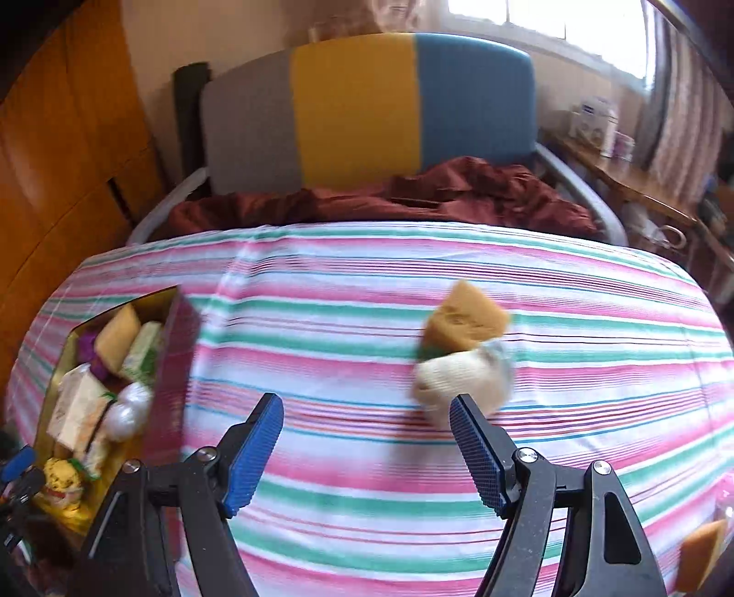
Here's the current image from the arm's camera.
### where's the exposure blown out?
At the window, top right

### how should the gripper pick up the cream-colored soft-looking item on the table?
Gentle pinch around its sides, then lift slowly

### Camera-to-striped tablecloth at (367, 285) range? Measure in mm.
304 mm

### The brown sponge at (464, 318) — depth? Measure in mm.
232 mm

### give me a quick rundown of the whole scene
Two black gripper fingers with blue pads reach over a table with a striped cloth, where a tan block and a cream-colored item sit together. An open box of assorted small items is on the left. Behind the table is a grey, yellow and blue backrest with dark red fabric in front of it, and a bright window is at the upper right.

